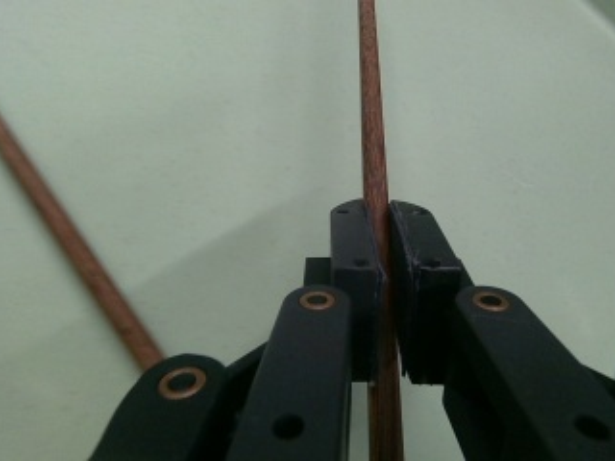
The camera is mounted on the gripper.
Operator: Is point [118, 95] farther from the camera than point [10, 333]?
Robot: Yes.
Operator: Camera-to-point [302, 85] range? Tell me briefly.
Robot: I'd say 0.161 meters.
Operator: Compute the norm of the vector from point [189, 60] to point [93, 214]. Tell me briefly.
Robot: I get 0.067 meters.
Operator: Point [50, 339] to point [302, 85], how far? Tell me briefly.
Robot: Estimated: 0.116 meters.
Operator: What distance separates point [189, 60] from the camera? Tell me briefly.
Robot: About 0.152 meters.
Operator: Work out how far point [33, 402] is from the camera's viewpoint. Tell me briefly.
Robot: 0.099 meters.
